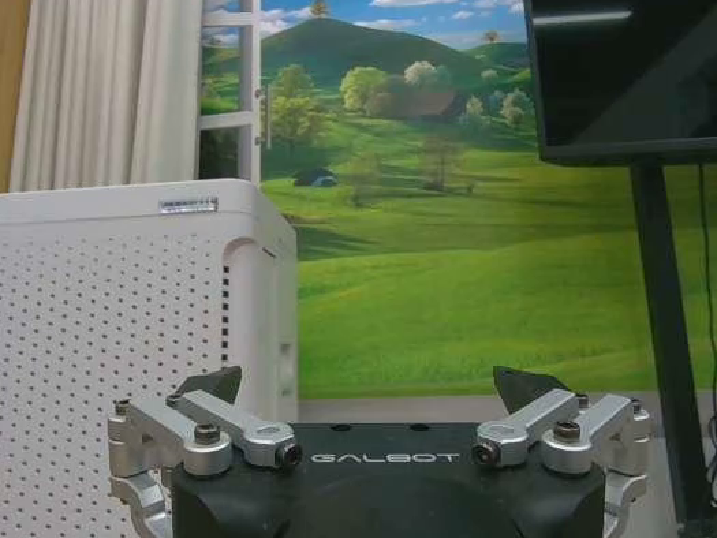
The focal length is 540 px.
Need depth of pixel 542,235 from the camera. In meters, please. Reply in plain English.
=> Its depth is about 1.089 meters.
depth of the mural at 448,217
In meters, please. Reply in plain English.
=> 1.115 meters from the camera.
Give me the range from the camera to the screen at 653,27. In meters, please. Reply in plain English.
=> It's 0.861 meters away.
Answer this for the image: pixel 658,156 closer to the camera than the appliance at 81,357?
=> no
Depth of pixel 133,335 from the viewer in meters? Reply in plain English.
=> Around 0.599 meters.
How far is pixel 460,320 away from the appliance at 81,357 in meters? Reply in plain English.
=> Best guess: 0.706 meters.
